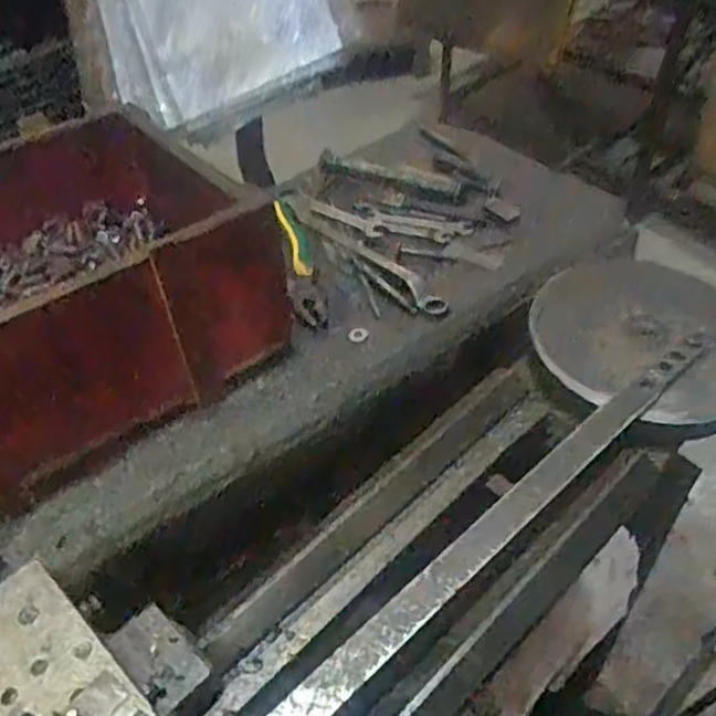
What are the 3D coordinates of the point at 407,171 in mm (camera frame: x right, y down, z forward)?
(59, -225, 880)

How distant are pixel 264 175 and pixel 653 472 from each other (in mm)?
624

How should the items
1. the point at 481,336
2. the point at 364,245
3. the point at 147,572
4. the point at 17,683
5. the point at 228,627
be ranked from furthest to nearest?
the point at 364,245 > the point at 481,336 > the point at 147,572 > the point at 228,627 > the point at 17,683

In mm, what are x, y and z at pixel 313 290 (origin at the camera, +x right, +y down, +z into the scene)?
(-44, -67, 724)

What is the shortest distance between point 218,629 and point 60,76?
1.797 ft

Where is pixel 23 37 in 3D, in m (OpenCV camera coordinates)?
(-0.318, -0.306, 0.694)

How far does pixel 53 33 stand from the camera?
687 mm

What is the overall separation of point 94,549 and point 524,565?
317mm

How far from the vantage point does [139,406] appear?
59.6cm

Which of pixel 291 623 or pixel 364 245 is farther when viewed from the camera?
pixel 364 245

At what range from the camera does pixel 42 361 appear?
561 mm

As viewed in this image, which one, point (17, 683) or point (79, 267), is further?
point (79, 267)

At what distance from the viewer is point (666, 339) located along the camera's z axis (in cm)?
61.6

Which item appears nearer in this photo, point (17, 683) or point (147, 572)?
point (17, 683)

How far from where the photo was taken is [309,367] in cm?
66.1

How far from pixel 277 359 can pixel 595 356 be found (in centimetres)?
27.5

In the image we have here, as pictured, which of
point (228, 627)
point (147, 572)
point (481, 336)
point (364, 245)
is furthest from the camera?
point (364, 245)

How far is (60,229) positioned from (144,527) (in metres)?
0.317

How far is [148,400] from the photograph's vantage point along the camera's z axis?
0.598 meters

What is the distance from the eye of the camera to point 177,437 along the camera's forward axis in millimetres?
601

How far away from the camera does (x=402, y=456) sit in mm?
555

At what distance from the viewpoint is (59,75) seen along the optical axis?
0.711 meters

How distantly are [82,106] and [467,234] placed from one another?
0.417 meters
